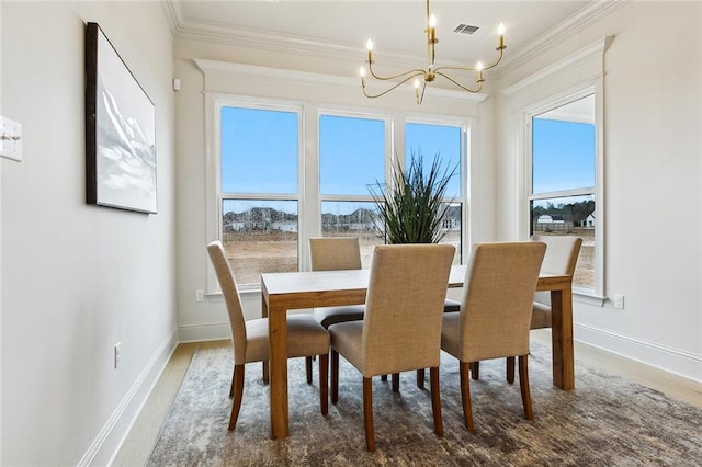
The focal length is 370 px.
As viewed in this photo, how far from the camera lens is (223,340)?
11.3 ft

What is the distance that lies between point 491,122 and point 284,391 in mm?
3933

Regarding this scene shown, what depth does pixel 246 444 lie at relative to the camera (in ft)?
5.85

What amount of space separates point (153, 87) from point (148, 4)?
528 mm

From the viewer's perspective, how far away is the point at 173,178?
3318 millimetres

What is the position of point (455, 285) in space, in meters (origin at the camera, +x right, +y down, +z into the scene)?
(0.62, 0.31, 2.19)

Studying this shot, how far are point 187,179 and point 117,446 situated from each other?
230 centimetres

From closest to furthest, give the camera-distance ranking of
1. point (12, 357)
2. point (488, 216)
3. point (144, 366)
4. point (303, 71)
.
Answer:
point (12, 357)
point (144, 366)
point (303, 71)
point (488, 216)

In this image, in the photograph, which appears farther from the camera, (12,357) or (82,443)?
(82,443)

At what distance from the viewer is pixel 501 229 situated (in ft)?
14.4

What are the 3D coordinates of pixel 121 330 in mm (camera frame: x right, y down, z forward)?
(-1176, 497, 1896)

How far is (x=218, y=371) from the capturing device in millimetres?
2693

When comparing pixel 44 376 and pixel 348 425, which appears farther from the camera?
pixel 348 425

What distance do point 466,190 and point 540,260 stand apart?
8.65 feet

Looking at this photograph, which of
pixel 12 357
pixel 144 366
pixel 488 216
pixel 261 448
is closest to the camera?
pixel 12 357

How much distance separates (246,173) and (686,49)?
11.8 feet

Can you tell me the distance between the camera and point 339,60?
12.7 feet

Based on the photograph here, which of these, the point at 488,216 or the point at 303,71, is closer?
the point at 303,71

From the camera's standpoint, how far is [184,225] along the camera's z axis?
3.42m

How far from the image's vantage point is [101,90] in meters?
1.60

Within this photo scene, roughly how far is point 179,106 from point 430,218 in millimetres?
2542

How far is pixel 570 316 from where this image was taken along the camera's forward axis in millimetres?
2385

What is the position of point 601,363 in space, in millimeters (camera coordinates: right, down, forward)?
(1906, 988, 2818)
